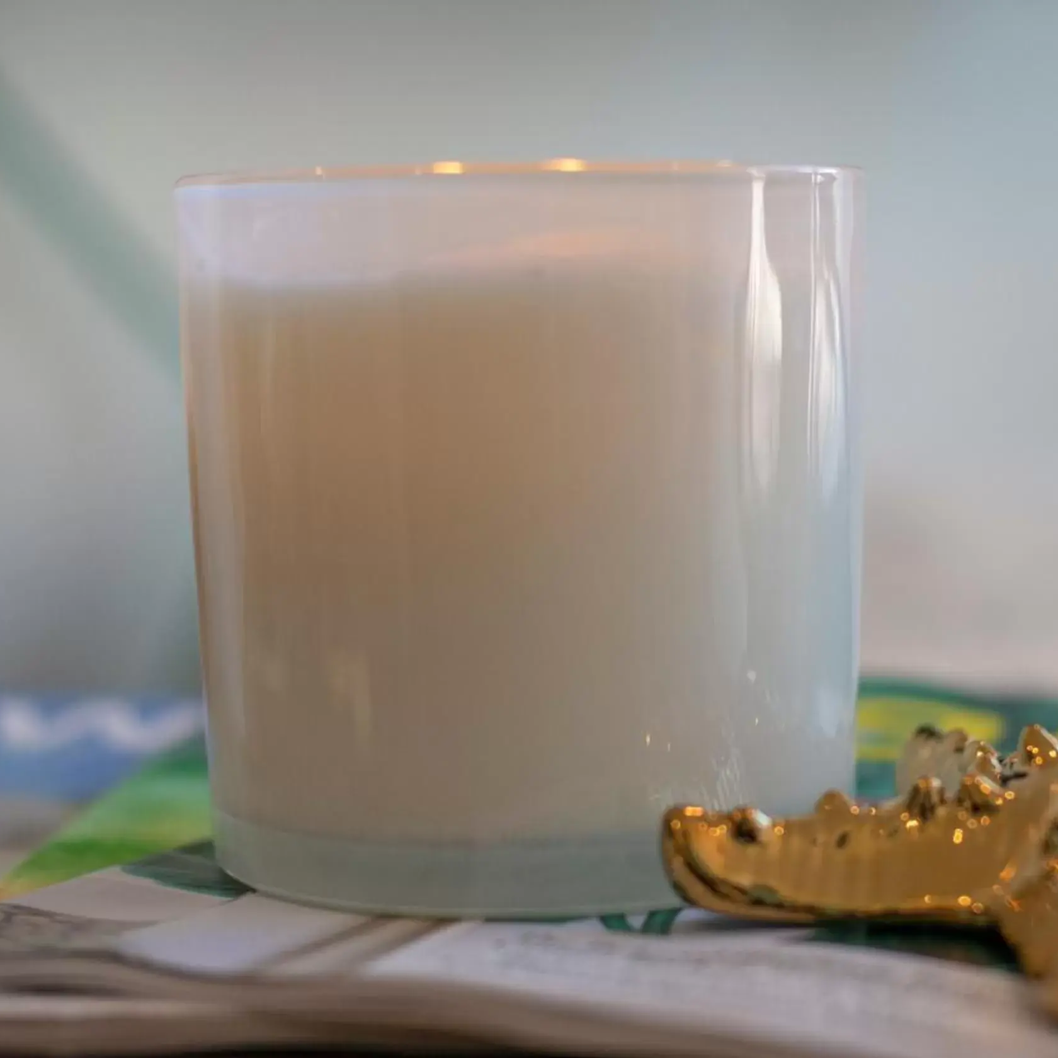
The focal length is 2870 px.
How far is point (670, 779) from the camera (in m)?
0.369
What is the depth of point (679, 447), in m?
0.361
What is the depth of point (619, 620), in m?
0.362
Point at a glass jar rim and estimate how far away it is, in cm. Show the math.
Pixel: (519, 169)
Edges: (173, 186), (859, 169)
Apparent size = sqrt((859 - 173)^2 + (186 - 169)^2) = 686 px
Real size: about 8.5 cm
Distance from the camera = focal length * real size / apparent size = 2870 * 8.5 / 686 = 35.6 cm
